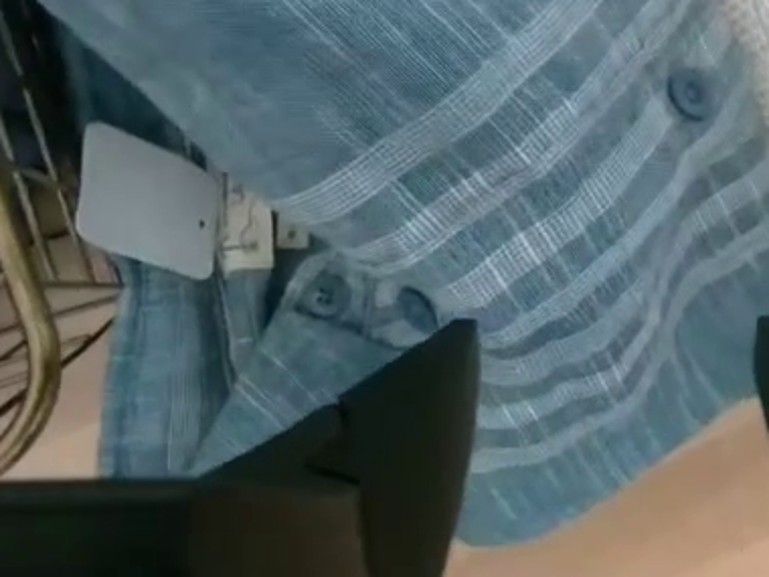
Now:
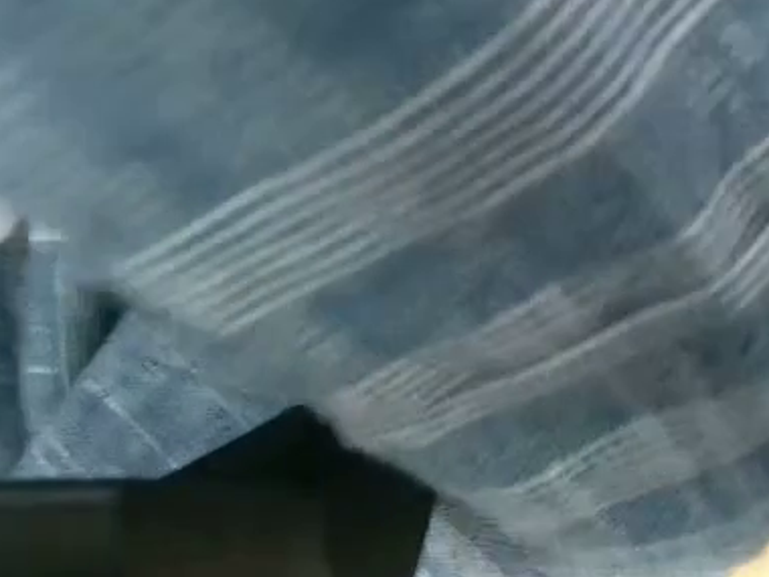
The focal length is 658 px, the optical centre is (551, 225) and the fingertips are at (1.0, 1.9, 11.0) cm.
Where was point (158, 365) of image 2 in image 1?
[298, 336]
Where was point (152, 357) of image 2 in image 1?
[295, 332]
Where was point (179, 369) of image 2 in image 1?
[310, 338]
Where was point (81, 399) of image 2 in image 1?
[259, 359]
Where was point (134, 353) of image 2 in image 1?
[285, 329]
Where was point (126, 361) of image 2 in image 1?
[281, 334]
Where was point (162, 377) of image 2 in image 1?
[301, 343]
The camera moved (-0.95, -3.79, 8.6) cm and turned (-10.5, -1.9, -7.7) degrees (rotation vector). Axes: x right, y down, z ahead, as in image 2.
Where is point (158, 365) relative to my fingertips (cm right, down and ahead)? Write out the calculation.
Same point in image 1: (298, 336)
Lens distortion: small
With the camera's turn undone = (298, 336) rotated by (10.5, 1.9, 7.7) degrees = (321, 182)
Parallax in y = 182 - 365 = -183 px
Pixels from centre = 182 - 225 = -43 px
Depth = (focal length · move down - pixels from centre · move ahead) / parallax = (658 · (-3.79) - (-43) · 8.6) / (-183) = (-2493.82 - (-369.8)) / (-183) = -2124.02 / (-183) = 11.6 cm
Right of the camera = (x - centre x) · depth / focal length = (158 - 551) · 11.6 / 658 = -6.9 cm
Down from the camera = (y - centre y) · depth / focal length = (365 - 225) · 11.6 / 658 = 2.5 cm
Offset = (right, down, depth) - fingertips = (-6.9, 2.5, 11.6) - (1.0, 1.9, 11.0) = (-7.9, 0.6, 0.6) cm
Between the fingers? no
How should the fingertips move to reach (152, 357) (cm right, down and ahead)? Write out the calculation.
Same point in image 1: (295, 332)
Lens distortion: small
With the camera's turn undone = (295, 332) rotated by (10.5, 1.9, 7.7) degrees = (318, 177)
Parallax in y = 177 - 357 = -180 px
Pixels from centre = 177 - 225 = -48 px
Depth = (focal length · move down - pixels from centre · move ahead) / parallax = (658 · (-3.79) - (-48) · 8.6) / (-180) = (-2493.82 - (-412.8)) / (-180) = -2081.02 / (-180) = 11.6 cm
Right of the camera = (x - centre x) · depth / focal length = (152 - 551) · 11.6 / 658 = -7.0 cm
Down from the camera = (y - centre y) · depth / focal length = (357 - 225) · 11.6 / 658 = 2.3 cm
Offset = (right, down, depth) - fingertips = (-7.0, 2.3, 11.6) - (1.0, 1.9, 11.0) = (-8.0, 0.4, 0.6) cm
Between the fingers? no
